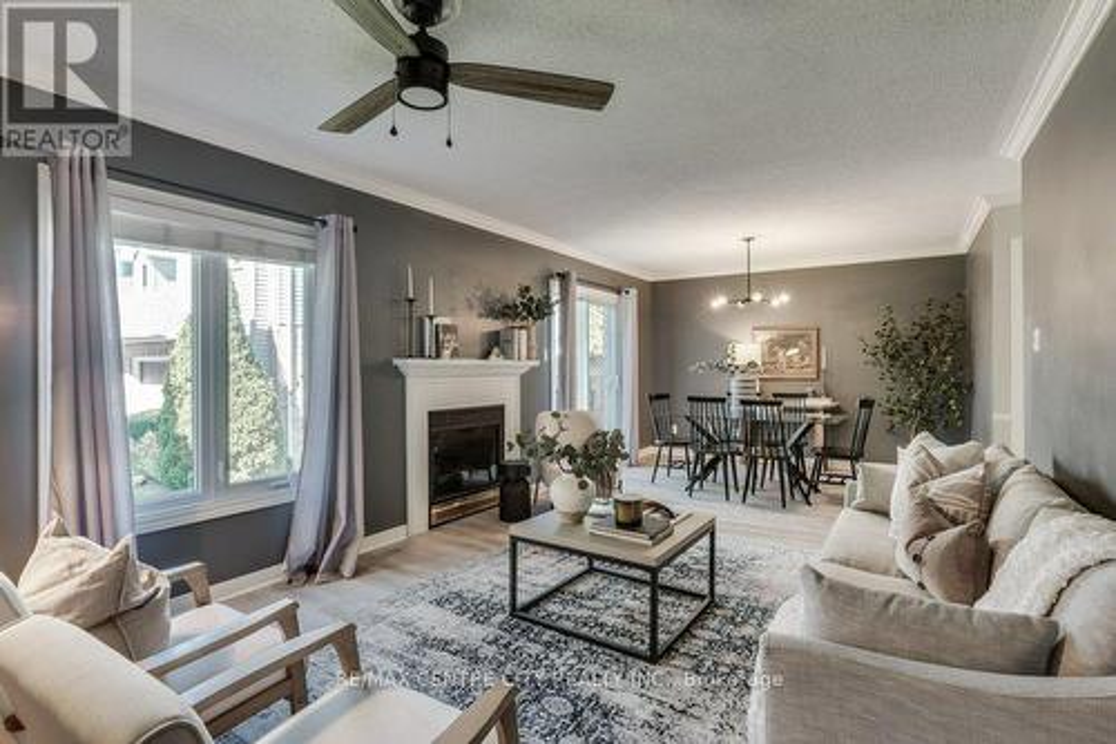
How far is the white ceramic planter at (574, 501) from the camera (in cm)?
281.4
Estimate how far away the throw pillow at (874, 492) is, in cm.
307.3
